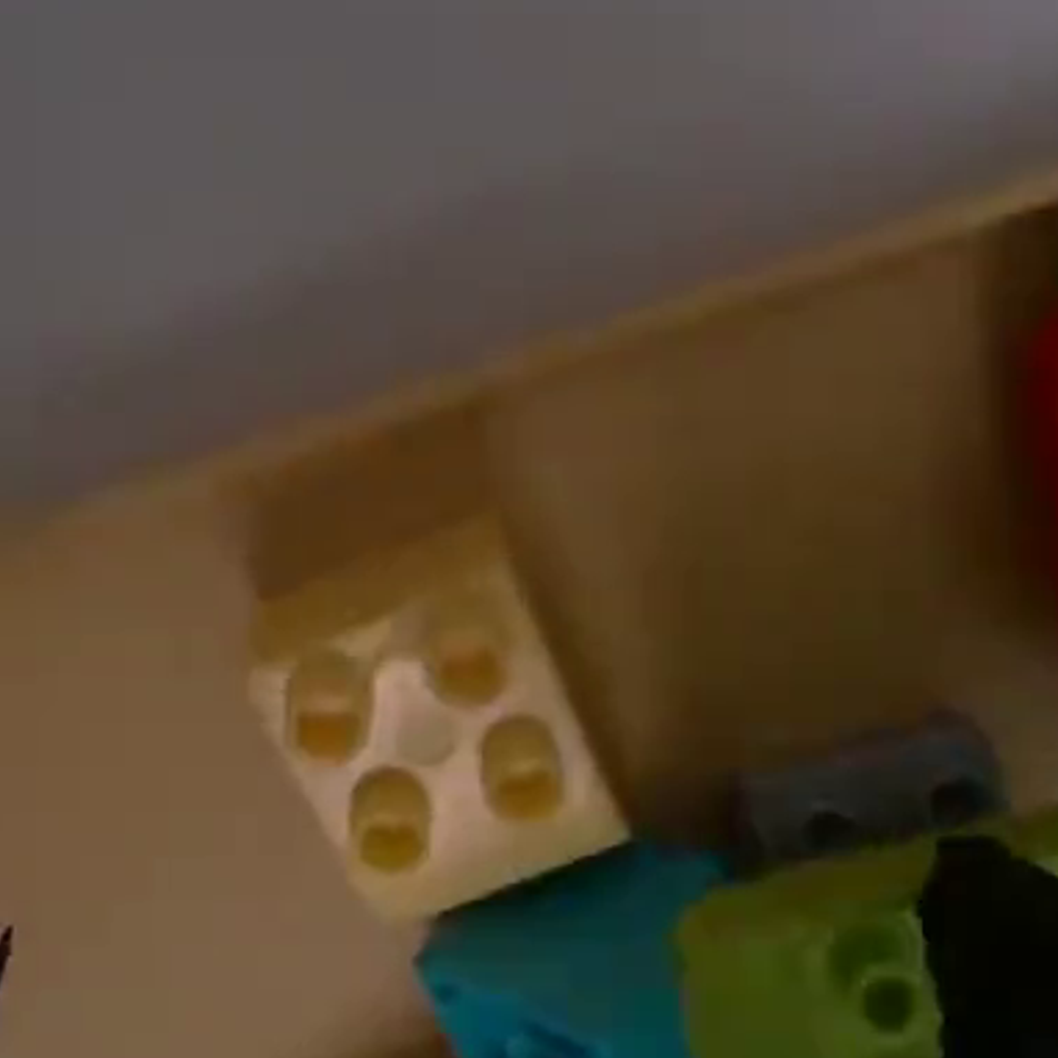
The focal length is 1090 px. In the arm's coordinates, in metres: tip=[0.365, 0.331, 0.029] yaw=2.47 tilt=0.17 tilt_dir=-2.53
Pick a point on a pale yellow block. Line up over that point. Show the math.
Pale yellow block: pixel (430, 718)
Going straight down, the gripper lands at: (450, 740)
Gap right in the image ≈ -0.002 m
Gap up in the image ≈ 0.003 m
Image right, in the arm's axes = (cos(yaw), sin(yaw)) = (cos(2.47), sin(2.47)) = (-0.783, 0.622)
Image up, in the arm's axes = (-sin(yaw), cos(yaw)) = (-0.622, -0.783)
Move = gap right × image right + gap up × image up = -0.002 × (-0.783, 0.622) + 0.003 × (-0.622, -0.783) = (0.000, -0.004) m
Goal = tip + move = (0.365, 0.331) + (0.000, -0.004) = (0.365, 0.327) m
Length of the move = √(0.000² + (-0.004)²) = 0.004 m
Lined up before the move (within 0.02 m)? 0.004 < 0.02, so yes
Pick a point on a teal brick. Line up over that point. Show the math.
Teal brick: pixel (574, 1015)
Going straight down, the gripper lands at: (450, 740)
Gap right in the image ≈ 0.013 m
Gap up in the image ≈ -0.031 m
Image right, in the arm's axes = (cos(yaw), sin(yaw)) = (cos(2.47), sin(2.47)) = (-0.783, 0.622)
Image up, in the arm's axes = (-sin(yaw), cos(yaw)) = (-0.622, -0.783)
Move = gap right × image right + gap up × image up = 0.013 × (-0.783, 0.622) + (-0.031) × (-0.622, -0.783) = (0.009, 0.032) m
Goal = tip + move = (0.365, 0.331) + (0.009, 0.032) = (0.374, 0.363) m
Length of the move = √(0.009² + 0.032²) = 0.033 m
Lined up before the move (within 0.02 m)? 0.033 ≥ 0.02, so no
